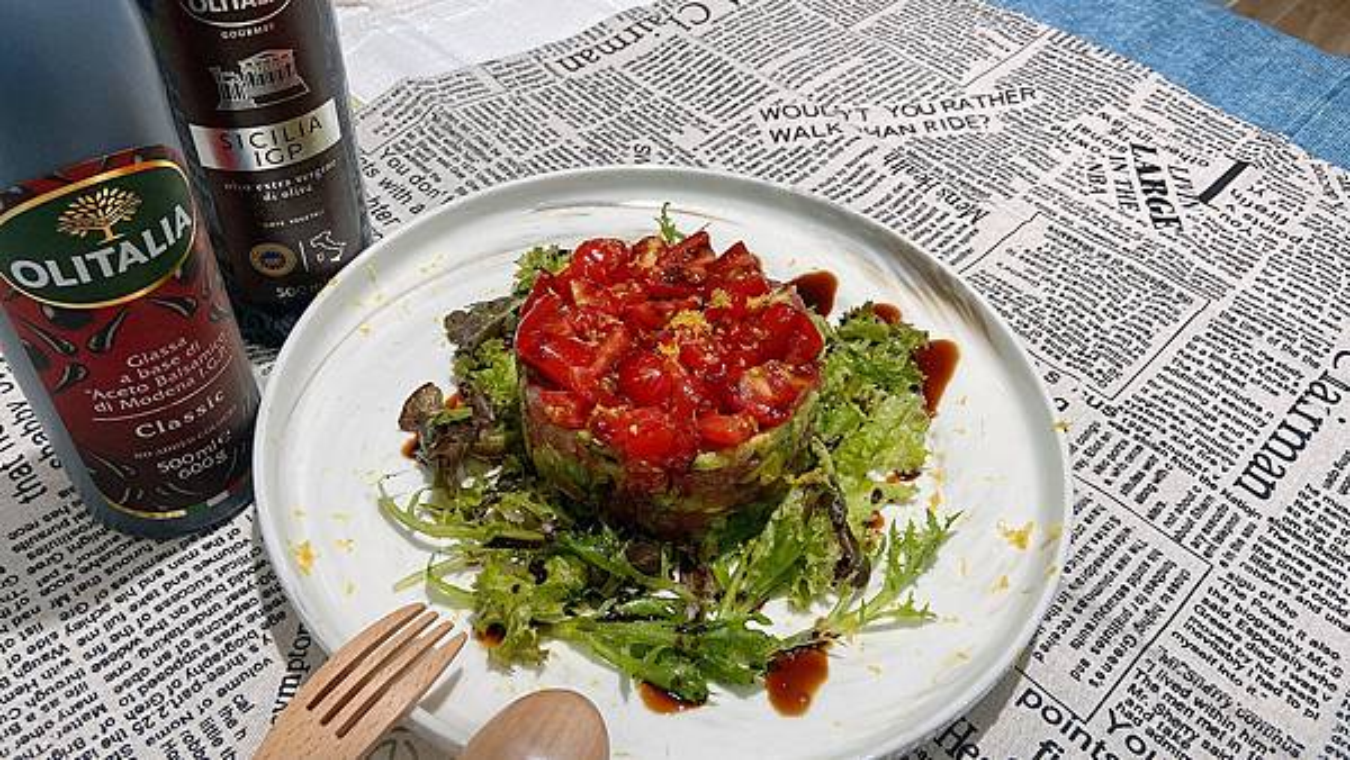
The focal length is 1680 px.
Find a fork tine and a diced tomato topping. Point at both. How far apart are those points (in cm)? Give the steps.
Fork tine: at (397, 693), depth ≈ 43.1 cm
Diced tomato topping: at (667, 347), depth ≈ 48.6 cm
Offset across the image ≈ 11.3 cm
Depth offset = 48.6 − 43.1 = 5.5 cm
Straight-line distance = √(offset across the image² + depth offset²) = √(11.3² + 5.5²) = 12.6 cm
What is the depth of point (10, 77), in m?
0.41
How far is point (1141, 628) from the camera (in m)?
0.50
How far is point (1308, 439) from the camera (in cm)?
55.5
